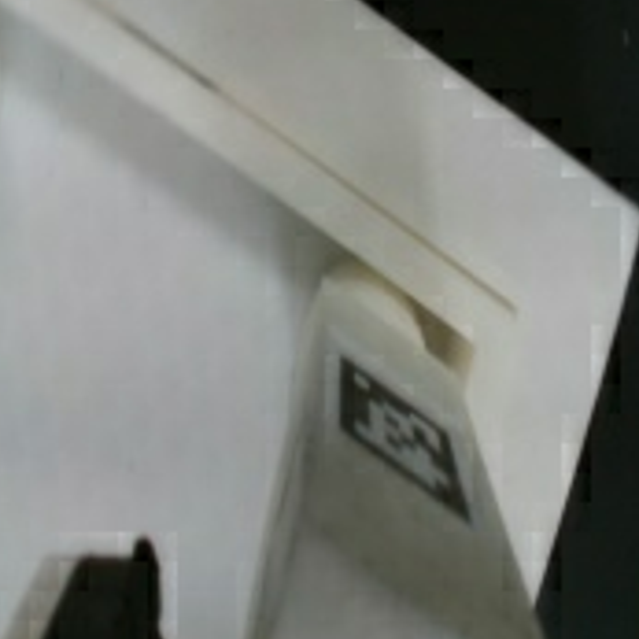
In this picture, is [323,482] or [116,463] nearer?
[323,482]

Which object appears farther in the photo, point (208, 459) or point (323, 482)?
point (208, 459)

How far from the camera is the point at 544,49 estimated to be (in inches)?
5.58

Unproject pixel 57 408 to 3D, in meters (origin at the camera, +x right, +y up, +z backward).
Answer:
(-0.069, -0.013, -0.161)

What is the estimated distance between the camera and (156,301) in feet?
0.510

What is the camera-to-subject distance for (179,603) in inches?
6.58

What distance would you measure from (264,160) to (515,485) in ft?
0.222

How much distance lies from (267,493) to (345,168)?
6.2 cm

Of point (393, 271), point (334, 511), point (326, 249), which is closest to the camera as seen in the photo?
point (334, 511)

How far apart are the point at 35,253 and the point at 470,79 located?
0.375 feet

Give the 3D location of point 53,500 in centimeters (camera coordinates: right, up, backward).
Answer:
(-7.2, -2.7, -16.5)

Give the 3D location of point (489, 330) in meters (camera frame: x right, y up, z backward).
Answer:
(0.037, -0.001, -0.123)

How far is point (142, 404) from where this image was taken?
16.0cm

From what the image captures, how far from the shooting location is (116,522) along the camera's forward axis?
165 mm

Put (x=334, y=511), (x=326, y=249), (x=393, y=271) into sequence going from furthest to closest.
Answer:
(x=326, y=249) → (x=393, y=271) → (x=334, y=511)

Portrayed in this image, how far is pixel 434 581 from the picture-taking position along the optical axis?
2.54 inches

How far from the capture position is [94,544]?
166mm

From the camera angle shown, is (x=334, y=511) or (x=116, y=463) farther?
(x=116, y=463)

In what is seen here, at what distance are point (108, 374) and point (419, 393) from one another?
9.2 cm

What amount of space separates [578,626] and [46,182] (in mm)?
158

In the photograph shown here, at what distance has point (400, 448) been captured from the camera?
0.084 meters

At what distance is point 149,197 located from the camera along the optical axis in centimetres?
15.2

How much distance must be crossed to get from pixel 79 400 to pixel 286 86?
80 millimetres
